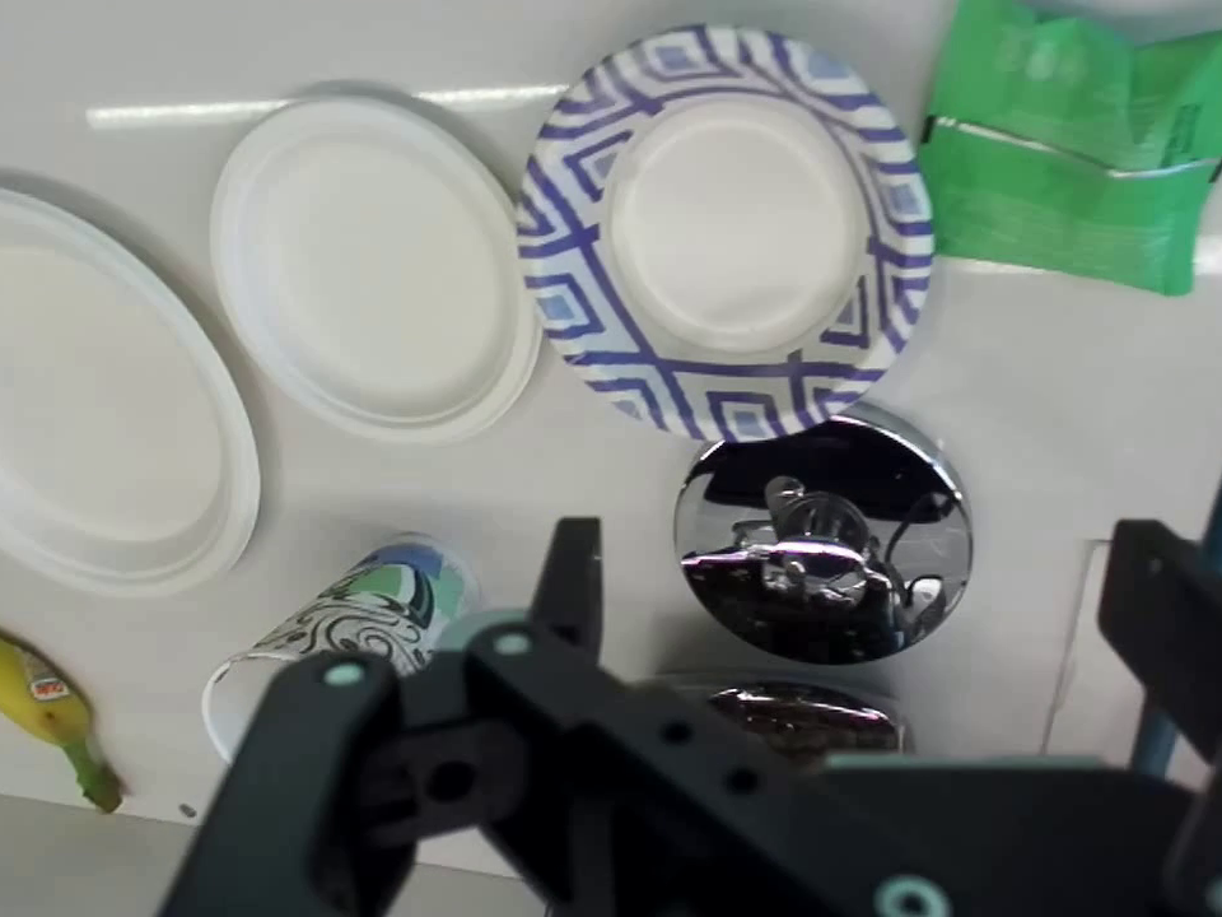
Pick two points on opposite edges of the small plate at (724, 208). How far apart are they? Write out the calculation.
Actual size: about 14.5 cm
Edge pixels: (535, 295), (918, 172)
Size in pixels = sqrt((918 - 535)^2 + (295 - 172)^2) = 402 px
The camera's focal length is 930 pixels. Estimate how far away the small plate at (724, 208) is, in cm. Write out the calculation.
Distance = focal length * actual size / size in pixels = 930 * 14.5 / 402 = 33.5 cm
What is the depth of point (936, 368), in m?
0.368
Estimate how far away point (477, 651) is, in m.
0.114
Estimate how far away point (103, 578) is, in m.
0.508
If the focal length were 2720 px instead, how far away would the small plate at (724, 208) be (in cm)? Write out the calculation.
Distance = focal length * actual size / size in pixels = 2720 * 14.5 / 402 = 98.1 cm
